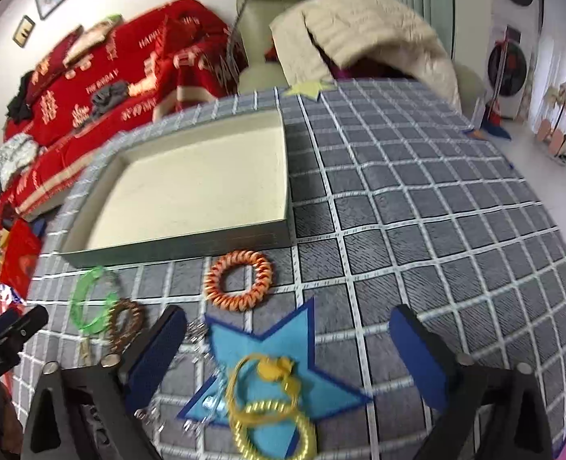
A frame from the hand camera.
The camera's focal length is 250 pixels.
> How far is the spot at pixel <436, 379> from where the picture was taken? Give it in inches. Digits only.
2.3
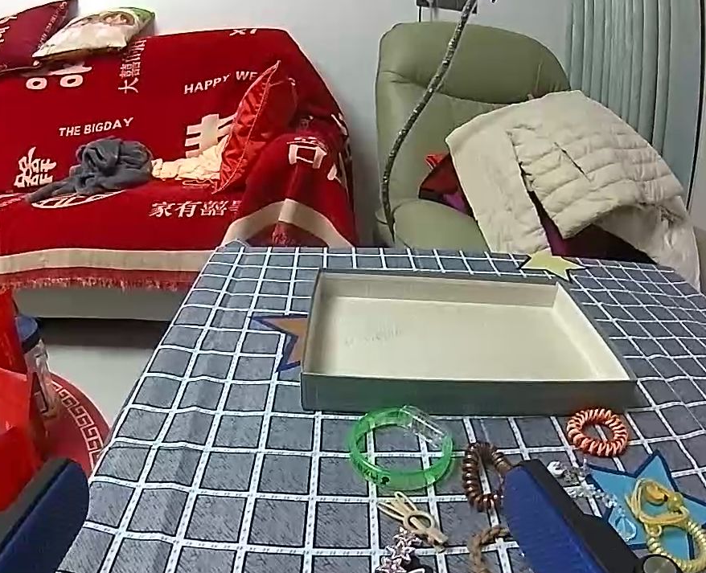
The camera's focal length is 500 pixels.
> How far is the spot at pixel <447, 41> from where the picture was taken? Give it in inches. Digits only.
57.8
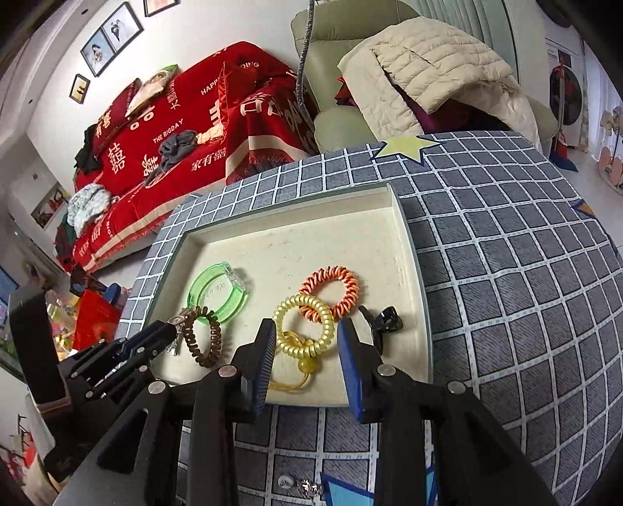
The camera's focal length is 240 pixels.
> How far is the spot at pixel <182, 269> from where the picture was taken? Give it in inches. Digits only.
12.1
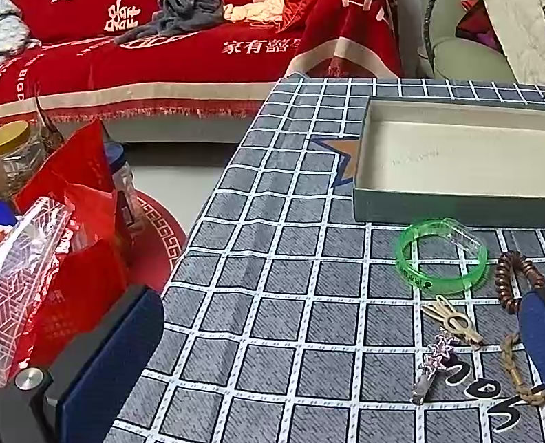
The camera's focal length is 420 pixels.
> How far is the spot at pixel <308, 236> from where the picture was taken? Give it in inches. Digits only.
14.6
